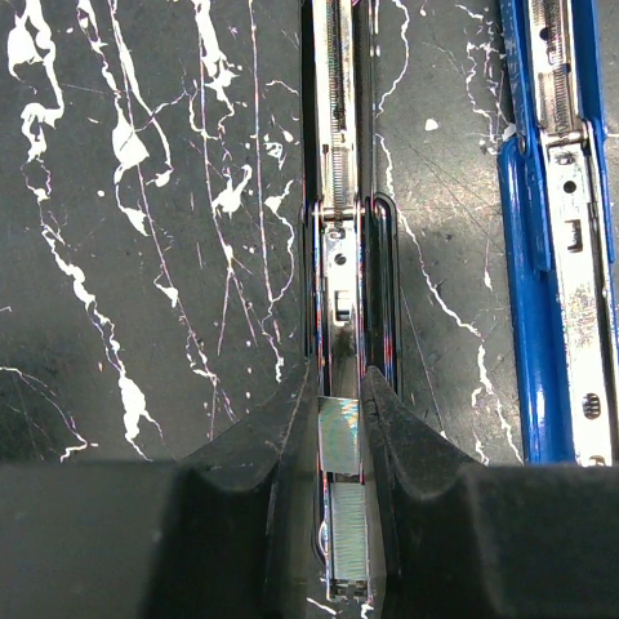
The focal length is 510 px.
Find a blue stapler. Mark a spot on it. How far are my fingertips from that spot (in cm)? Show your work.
Where the fingertips would meet: pixel (339, 377), depth ~ 14.9 cm
Blue stapler: pixel (553, 164), depth ~ 15.7 cm
Ahead = object depth - fingertip depth = 15.7 - 14.9 = 0.8 cm
Right of the fingertips ~ 6.7 cm
Down from the fingertips ~ -6.5 cm
Straight-line distance = sqrt(ahead**2 + right**2 + down**2) = sqrt(0.8**2 + 6.7**2 + (-6.5)**2) = 9.4 cm
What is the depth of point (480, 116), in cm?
18.3
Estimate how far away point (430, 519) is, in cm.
4.4
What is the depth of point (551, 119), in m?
0.157
